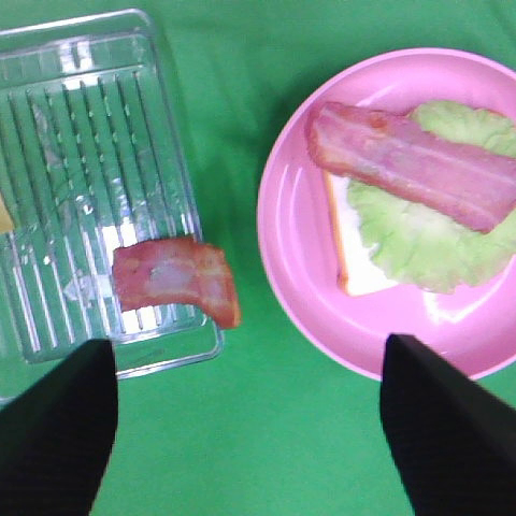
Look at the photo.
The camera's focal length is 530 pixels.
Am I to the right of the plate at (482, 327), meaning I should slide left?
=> No.
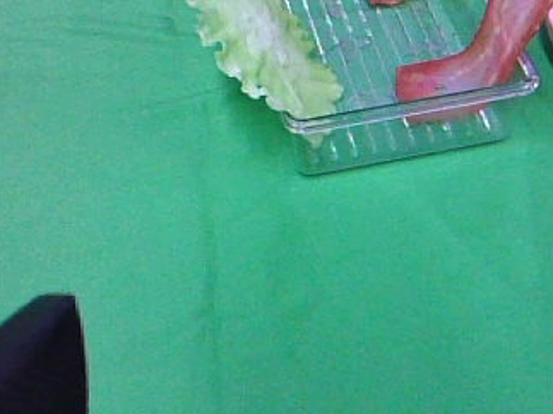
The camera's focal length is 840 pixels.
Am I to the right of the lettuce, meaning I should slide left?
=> Yes.
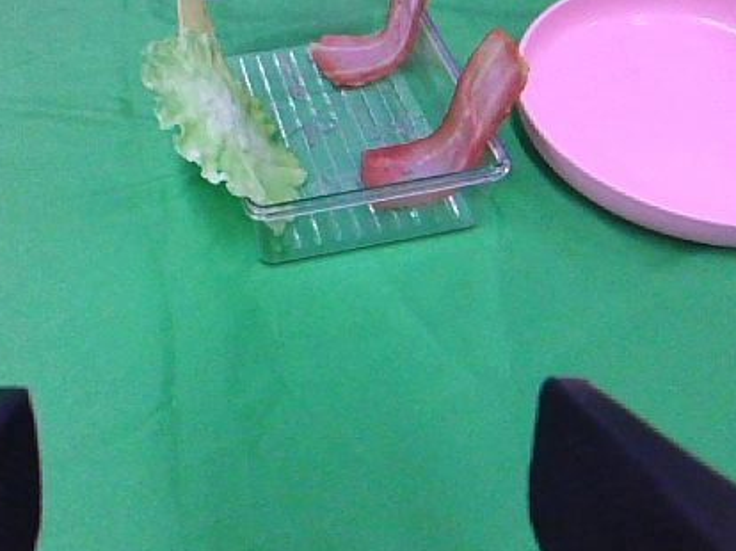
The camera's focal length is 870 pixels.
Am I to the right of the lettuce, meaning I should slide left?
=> Yes.
